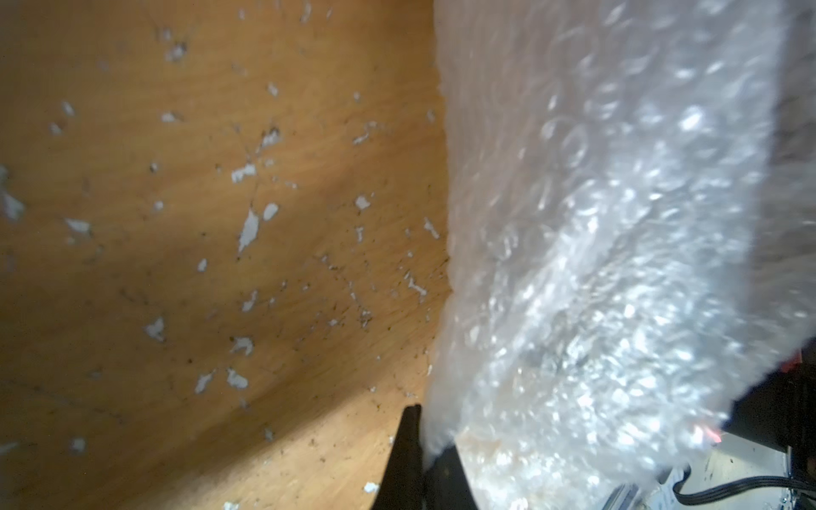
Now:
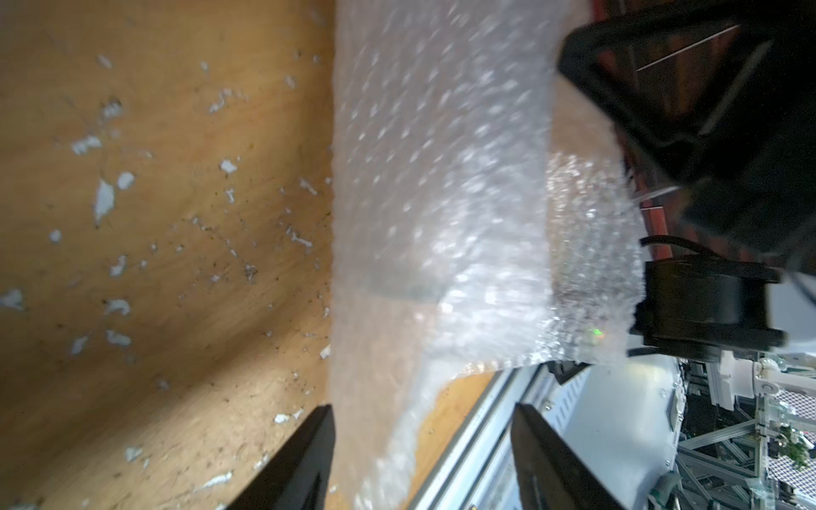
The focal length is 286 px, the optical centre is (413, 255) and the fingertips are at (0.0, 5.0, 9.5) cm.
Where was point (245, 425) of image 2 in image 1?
[336, 491]
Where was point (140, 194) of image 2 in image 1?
[280, 227]
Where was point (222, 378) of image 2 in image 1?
[322, 434]
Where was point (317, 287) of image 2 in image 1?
[424, 341]
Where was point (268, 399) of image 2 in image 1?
[361, 464]
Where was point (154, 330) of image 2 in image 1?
[269, 374]
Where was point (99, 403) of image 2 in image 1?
[210, 449]
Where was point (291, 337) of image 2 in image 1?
[393, 395]
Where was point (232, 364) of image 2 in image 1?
[334, 420]
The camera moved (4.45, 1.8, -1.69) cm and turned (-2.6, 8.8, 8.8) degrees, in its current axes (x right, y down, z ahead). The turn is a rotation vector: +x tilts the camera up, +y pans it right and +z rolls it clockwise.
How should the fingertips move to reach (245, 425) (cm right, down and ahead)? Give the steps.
In image 1: (336, 491)
Lens distortion: small
Corrected for the turn = (336, 491) rotated by (2.6, -8.8, -8.8) degrees = (328, 492)
Disparity in x = 328 − 245 = 83 px
Pixels from centre = 328 − 413 = -85 px
Depth = (focal length × move right − pixels from centre × move ahead) ÷ disparity = (286 × 4.45 − (-85) × (-1.69)) ÷ 83 = (1272.7 − 143.65) ÷ 83 = 1129.05 ÷ 83 = 13.6 cm
Right of the camera ≈ -8.0 cm
Down from the camera ≈ 7.6 cm
From the fingertips = (right, down, depth) − fingertips = (-8.0, 7.6, 13.6) − (0.0, 5.0, 9.5) = (-8.0, 2.6, 4.1) cm
If I closed now, would that point be between the fingertips? no
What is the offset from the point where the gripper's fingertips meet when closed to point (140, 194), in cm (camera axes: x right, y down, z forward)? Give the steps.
In image 1: (280, 227)
Lens distortion: small
Corrected for the turn = (280, 227) rotated by (2.6, -8.8, -8.8) degrees = (217, 237)
Disparity in x = 217 − 140 = 77 px
Pixels from centre = 217 − 413 = -196 px
Depth = (focal length × move right − pixels from centre × move ahead) ÷ disparity = (286 × 4.45 − (-196) × (-1.69)) ÷ 77 = (1272.7 − 331.24) ÷ 77 = 941.46 ÷ 77 = 12.2 cm
Right of the camera ≈ -11.7 cm
Down from the camera ≈ -2.4 cm
From the fingertips = (right, down, depth) − fingertips = (-11.7, -2.4, 12.2) − (0.0, 5.0, 9.5) = (-11.7, -7.4, 2.7) cm
If I closed now, would that point be between the fingertips? no
